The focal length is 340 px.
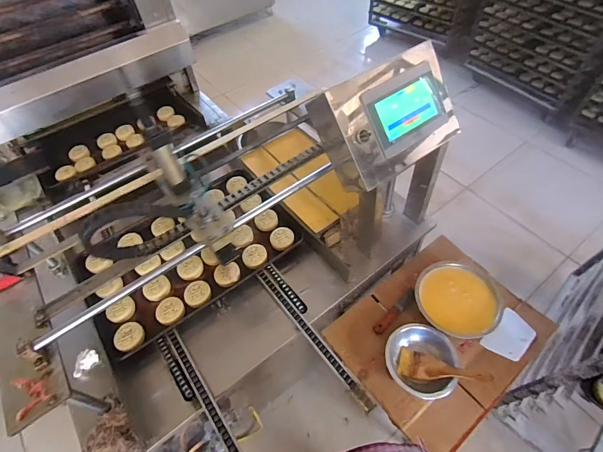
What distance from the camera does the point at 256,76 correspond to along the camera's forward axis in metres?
2.686

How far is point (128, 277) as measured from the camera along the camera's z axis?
969 mm

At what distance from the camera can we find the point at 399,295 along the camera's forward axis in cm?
107.9

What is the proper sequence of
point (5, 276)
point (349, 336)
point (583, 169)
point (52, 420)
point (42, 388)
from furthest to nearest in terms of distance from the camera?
1. point (583, 169)
2. point (52, 420)
3. point (349, 336)
4. point (5, 276)
5. point (42, 388)

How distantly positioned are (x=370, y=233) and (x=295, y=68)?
2.206 m

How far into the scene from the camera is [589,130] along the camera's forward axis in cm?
200.5

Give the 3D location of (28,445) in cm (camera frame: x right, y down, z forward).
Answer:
(-104.0, 83.7, 130.4)

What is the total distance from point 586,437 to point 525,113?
1934 millimetres

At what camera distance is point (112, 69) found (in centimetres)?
133.5

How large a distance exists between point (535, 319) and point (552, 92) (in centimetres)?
181.8

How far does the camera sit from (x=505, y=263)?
183.6 cm

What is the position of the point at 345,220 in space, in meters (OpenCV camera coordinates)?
(0.125, -0.017, 0.967)

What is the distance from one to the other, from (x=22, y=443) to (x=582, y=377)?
1.842 meters

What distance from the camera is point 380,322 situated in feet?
3.286

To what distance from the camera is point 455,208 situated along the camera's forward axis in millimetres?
2003

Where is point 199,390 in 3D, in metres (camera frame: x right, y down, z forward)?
(-0.240, 0.389, 0.808)

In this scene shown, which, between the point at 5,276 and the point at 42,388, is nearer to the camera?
the point at 42,388

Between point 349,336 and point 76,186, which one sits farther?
point 76,186

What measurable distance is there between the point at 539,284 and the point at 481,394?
3.661ft

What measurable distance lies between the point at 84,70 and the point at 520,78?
252.0 cm

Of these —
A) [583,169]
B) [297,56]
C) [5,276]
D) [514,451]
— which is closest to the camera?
[5,276]

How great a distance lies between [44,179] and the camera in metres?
1.269

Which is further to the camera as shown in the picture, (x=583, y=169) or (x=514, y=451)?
(x=583, y=169)
